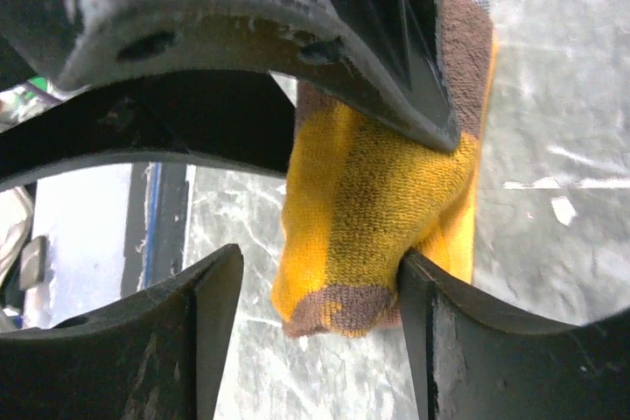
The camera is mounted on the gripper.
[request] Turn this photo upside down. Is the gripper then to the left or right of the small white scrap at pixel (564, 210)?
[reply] right
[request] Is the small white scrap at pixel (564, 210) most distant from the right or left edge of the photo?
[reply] left
